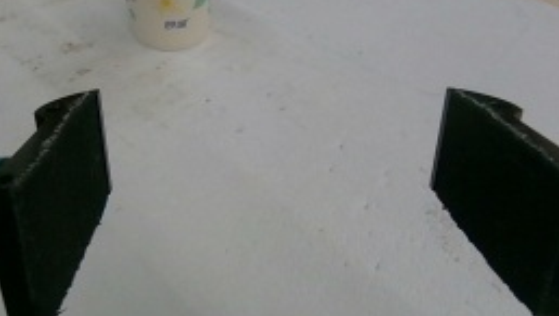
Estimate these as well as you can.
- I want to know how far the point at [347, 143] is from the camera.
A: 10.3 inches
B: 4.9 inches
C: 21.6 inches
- A
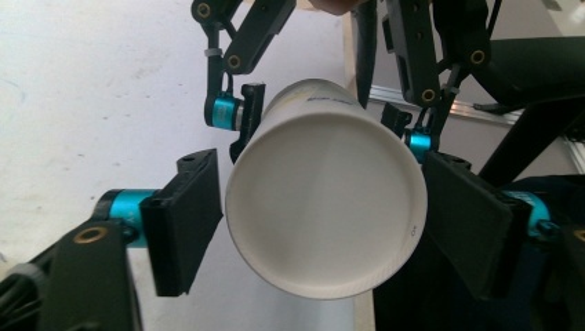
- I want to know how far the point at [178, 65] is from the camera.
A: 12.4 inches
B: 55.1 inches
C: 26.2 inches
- A
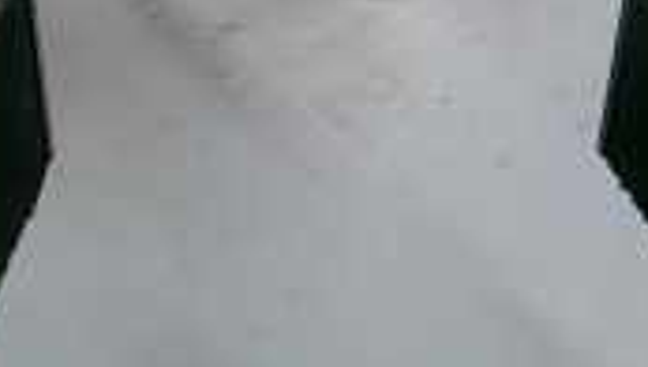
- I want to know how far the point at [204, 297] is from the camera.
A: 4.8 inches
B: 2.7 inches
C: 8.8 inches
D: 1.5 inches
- C
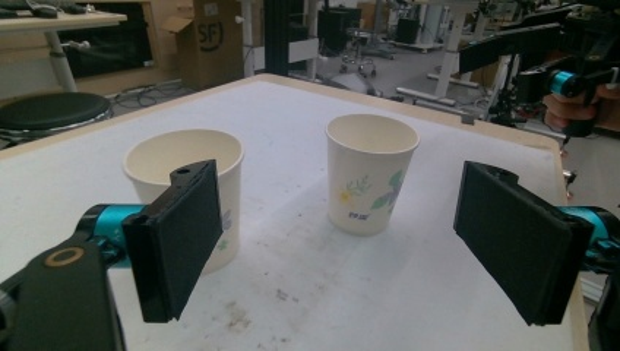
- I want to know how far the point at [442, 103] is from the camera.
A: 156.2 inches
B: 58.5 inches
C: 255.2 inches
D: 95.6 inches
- D
